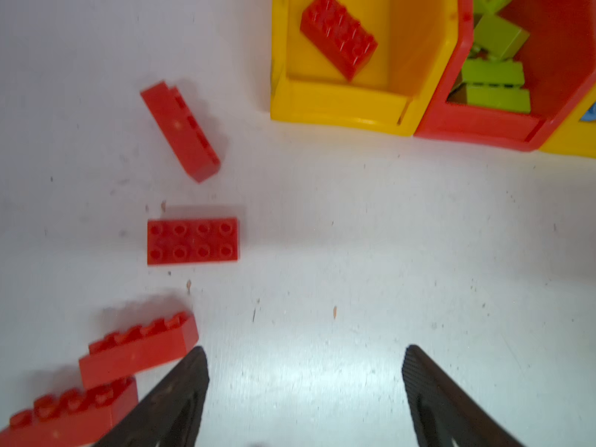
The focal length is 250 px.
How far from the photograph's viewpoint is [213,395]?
202 mm

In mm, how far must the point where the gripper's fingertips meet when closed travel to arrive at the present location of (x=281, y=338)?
124

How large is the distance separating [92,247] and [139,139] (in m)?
0.086

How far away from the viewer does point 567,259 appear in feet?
0.826

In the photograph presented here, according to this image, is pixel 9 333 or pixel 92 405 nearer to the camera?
pixel 92 405

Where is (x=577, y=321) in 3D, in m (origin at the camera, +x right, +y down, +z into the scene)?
(0.287, 0.094, 0.249)

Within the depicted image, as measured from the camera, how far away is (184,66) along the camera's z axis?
0.706ft

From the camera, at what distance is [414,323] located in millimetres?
227

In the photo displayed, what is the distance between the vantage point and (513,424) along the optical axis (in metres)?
0.233

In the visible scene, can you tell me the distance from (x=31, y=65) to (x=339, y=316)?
0.312 m

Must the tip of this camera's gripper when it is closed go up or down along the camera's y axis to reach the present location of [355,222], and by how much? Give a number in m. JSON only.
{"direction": "up", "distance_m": 0.050}

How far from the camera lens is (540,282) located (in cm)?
24.6

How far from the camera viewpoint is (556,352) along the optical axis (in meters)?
0.243

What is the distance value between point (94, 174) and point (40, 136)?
0.156 feet

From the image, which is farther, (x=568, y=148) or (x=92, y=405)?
(x=568, y=148)

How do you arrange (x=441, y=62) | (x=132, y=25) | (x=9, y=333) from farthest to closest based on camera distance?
(x=132, y=25)
(x=9, y=333)
(x=441, y=62)

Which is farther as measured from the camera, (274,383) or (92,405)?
(274,383)

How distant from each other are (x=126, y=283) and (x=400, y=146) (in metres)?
0.260

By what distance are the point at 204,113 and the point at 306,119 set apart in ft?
0.291

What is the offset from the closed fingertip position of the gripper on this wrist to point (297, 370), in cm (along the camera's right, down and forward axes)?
(-0.2, 6.5, 11.6)

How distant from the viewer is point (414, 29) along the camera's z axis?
19.4 centimetres

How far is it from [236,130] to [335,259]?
135 millimetres

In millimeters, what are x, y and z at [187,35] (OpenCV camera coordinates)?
(-95, -152, 217)

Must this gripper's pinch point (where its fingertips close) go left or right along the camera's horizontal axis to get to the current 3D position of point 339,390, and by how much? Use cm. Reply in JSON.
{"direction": "right", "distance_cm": 3.3}

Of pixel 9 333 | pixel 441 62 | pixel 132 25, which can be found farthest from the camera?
pixel 132 25

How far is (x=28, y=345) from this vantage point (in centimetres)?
18.9

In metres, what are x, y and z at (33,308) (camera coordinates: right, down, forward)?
(-0.194, 0.058, 0.191)
